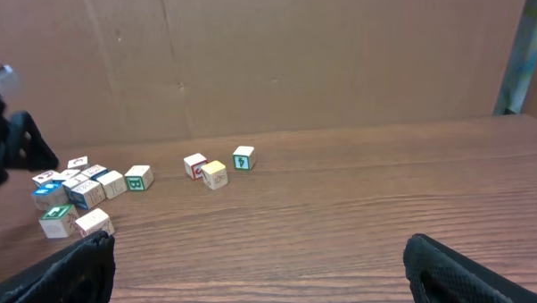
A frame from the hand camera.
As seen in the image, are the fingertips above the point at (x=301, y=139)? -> No
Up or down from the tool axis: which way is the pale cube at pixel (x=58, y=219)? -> Down
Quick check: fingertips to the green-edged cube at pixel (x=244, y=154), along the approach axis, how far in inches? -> 14.3 inches
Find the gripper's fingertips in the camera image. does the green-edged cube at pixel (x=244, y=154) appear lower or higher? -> Higher
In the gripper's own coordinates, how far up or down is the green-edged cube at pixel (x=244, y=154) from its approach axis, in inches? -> Down: 6.0 inches
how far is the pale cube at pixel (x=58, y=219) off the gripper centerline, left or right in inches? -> Left: 10.9 inches
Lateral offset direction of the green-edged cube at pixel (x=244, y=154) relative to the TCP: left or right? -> Left
